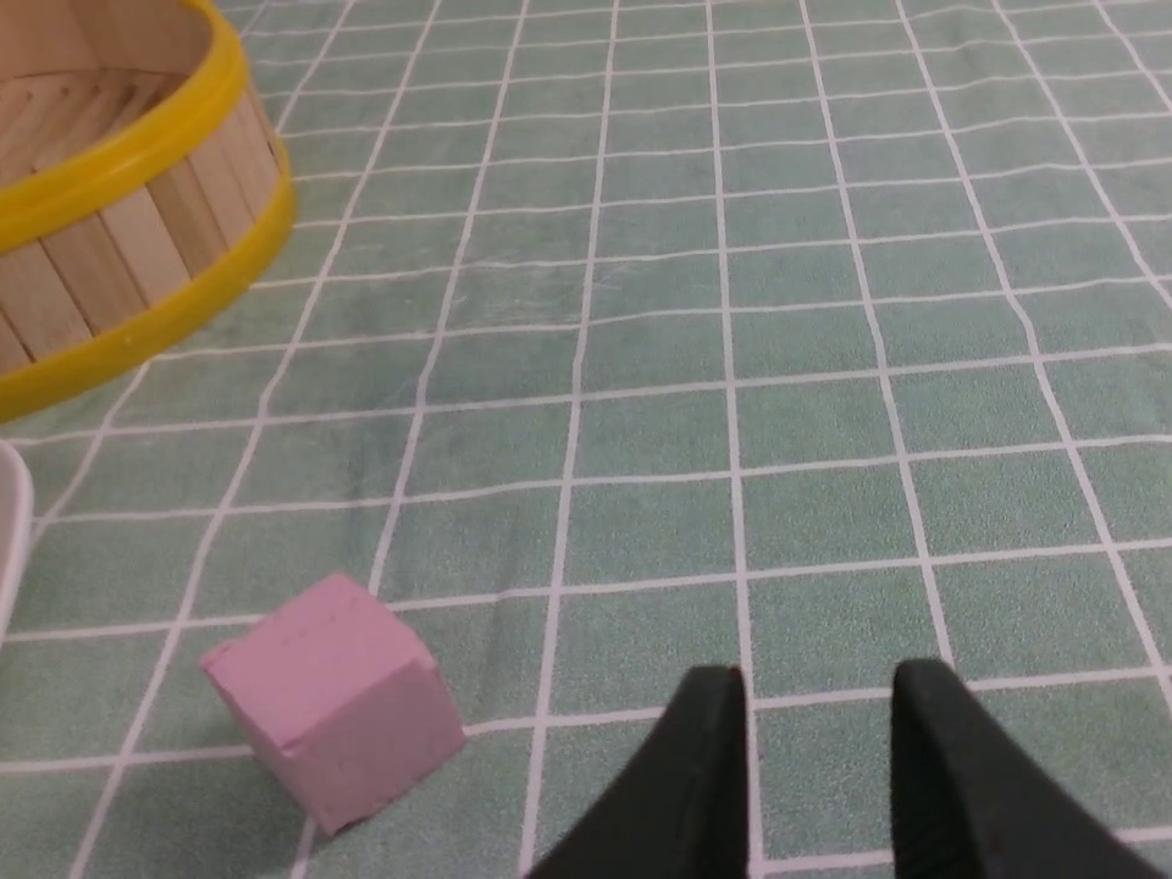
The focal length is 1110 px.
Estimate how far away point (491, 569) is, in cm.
26.4
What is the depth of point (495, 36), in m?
0.50
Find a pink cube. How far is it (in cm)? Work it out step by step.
Pixel: (326, 679)
Opposite edges: (282, 607), (400, 794)
Size in the image = √((400 − 282)² + (794 − 607)²) = 221 px
True size ≈ 4.2 cm
Distance from the camera = focal length × true size / size in the image = 1110 × 4.2 / 221 = 21.1 cm
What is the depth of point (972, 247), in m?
0.35
